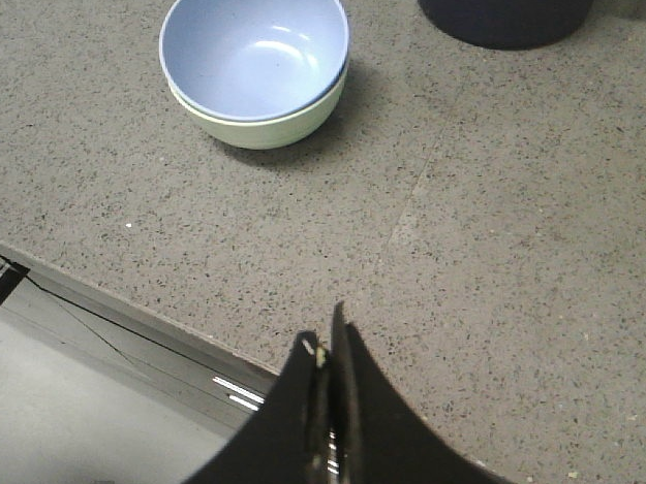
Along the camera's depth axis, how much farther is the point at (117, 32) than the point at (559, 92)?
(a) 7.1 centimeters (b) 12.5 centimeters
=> (a)
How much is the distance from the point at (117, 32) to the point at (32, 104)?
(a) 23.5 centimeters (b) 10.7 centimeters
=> (b)
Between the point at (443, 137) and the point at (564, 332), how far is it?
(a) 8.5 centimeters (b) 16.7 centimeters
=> (b)
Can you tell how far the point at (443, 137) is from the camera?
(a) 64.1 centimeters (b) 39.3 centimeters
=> (b)
